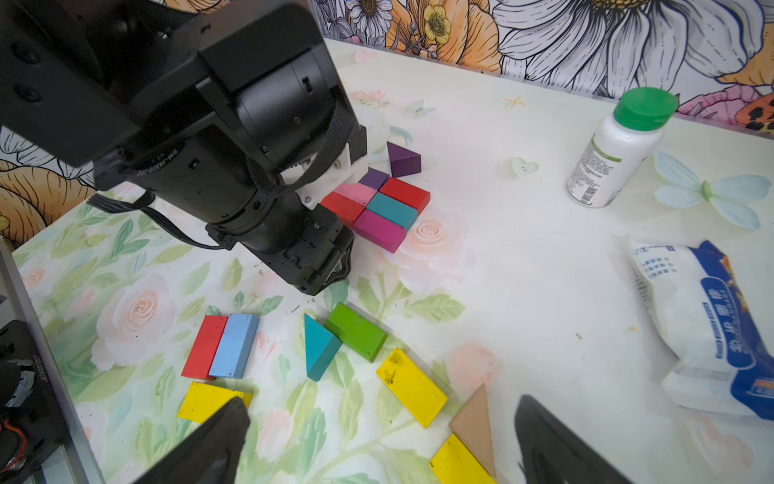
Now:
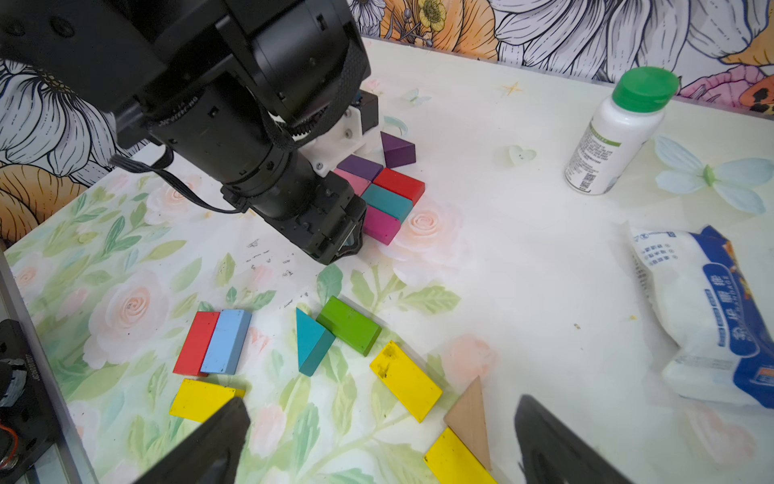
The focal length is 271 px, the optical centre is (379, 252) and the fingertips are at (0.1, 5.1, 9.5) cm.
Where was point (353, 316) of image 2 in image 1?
[359, 322]
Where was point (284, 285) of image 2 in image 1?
[290, 291]
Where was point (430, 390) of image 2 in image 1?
[436, 396]
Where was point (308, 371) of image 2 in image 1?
[315, 376]
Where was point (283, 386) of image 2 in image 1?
[290, 390]
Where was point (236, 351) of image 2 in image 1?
[244, 355]
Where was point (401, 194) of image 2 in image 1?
[407, 203]
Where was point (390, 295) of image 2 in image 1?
[395, 302]
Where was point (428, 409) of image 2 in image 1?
[433, 415]
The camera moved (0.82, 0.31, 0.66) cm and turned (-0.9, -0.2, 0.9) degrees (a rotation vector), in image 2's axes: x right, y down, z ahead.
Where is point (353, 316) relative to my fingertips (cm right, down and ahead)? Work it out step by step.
Same point in image 1: (359, 322)
Lens distortion: small
Without the rotation = (359, 322) rotated by (0.9, 0.2, -0.9) degrees = (361, 318)
Disparity in x = 361 - 353 = 8 px, too small to triangulate
Estimated depth ≈ 26.5 cm
Right of the camera ≈ -2.6 cm
Down from the camera ≈ 5.8 cm
From the fingertips = (right, down, depth) - fingertips = (-2.6, 5.8, 26.5) - (0.1, 5.1, 9.5) = (-2.7, 0.7, 17.0) cm
Would closing now pinch that exact spot? no
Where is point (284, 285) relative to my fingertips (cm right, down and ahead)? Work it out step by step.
Same point in image 1: (290, 291)
Lens distortion: small
Without the rotation = (290, 291) rotated by (0.9, 0.2, -0.9) degrees = (292, 288)
Disparity in x = 292 - 284 = 8 px, too small to triangulate
Estimated depth ≈ 31.0 cm
Right of the camera ≈ -11.0 cm
Down from the camera ≈ 3.5 cm
From the fingertips = (right, down, depth) - fingertips = (-11.0, 3.5, 31.0) - (0.1, 5.1, 9.5) = (-11.1, -1.6, 21.5) cm
Would closing now pinch that exact spot? no
